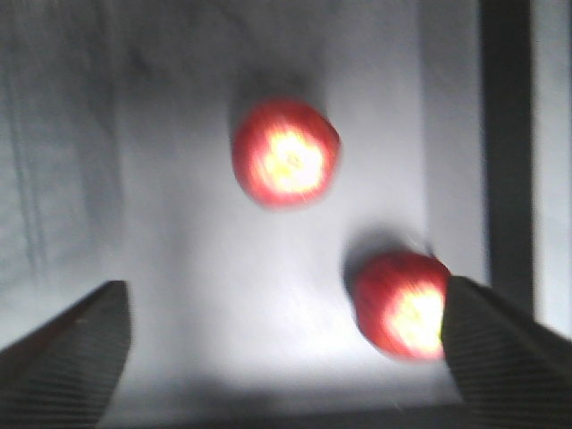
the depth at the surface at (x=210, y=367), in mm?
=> about 362 mm
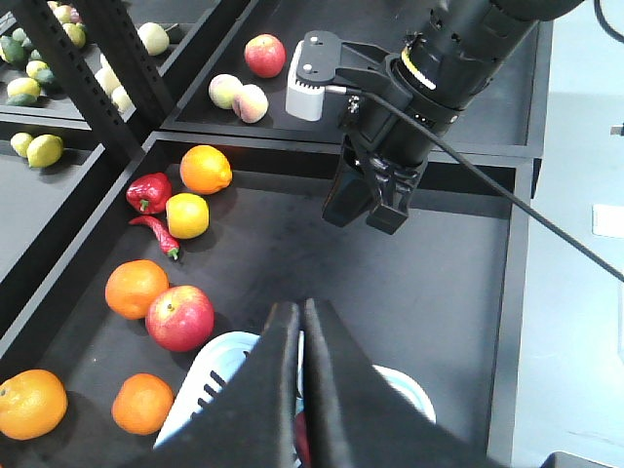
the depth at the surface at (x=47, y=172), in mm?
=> about 1120 mm
